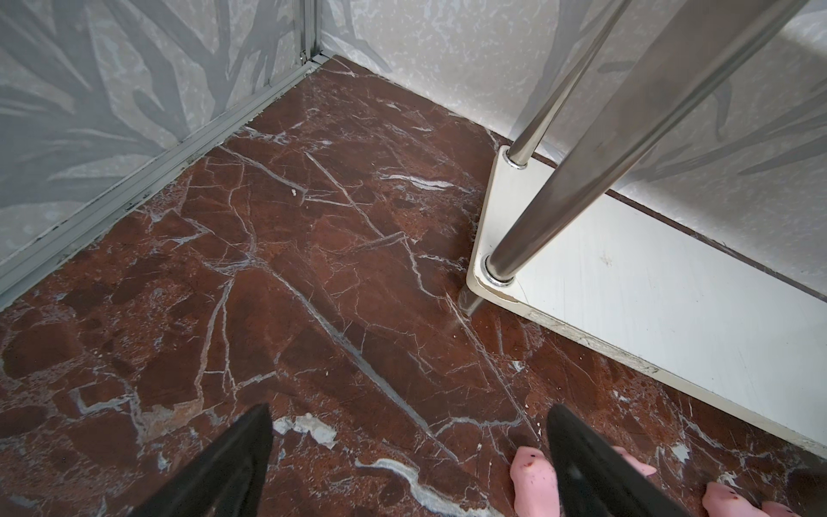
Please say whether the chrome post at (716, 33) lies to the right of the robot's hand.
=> yes
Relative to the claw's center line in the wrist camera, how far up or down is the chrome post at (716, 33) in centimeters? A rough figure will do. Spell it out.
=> eleven centimetres up
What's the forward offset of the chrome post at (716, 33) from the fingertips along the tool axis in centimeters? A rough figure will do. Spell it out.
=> seven centimetres
